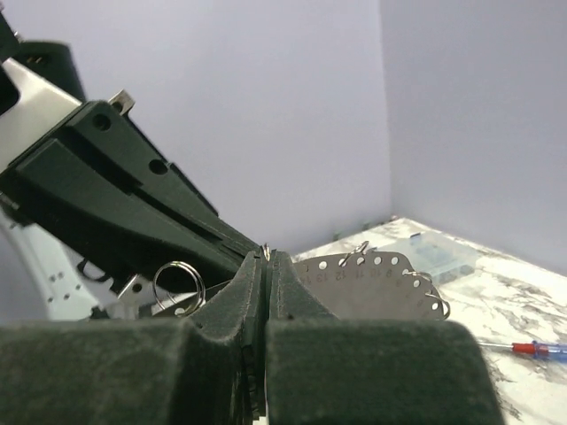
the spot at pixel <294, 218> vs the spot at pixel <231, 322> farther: the spot at pixel <294, 218>
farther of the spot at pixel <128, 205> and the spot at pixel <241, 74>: the spot at pixel <241, 74>
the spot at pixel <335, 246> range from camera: 88.2 centimetres
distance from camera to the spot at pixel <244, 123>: 78.9 centimetres
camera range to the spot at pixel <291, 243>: 92.6 centimetres
